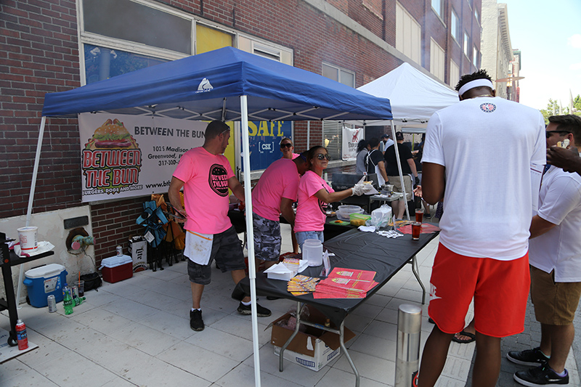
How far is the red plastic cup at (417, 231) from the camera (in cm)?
377.9
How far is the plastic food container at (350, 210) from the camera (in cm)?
492.6
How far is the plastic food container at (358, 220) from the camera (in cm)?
444.5
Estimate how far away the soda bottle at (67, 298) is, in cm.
403.9
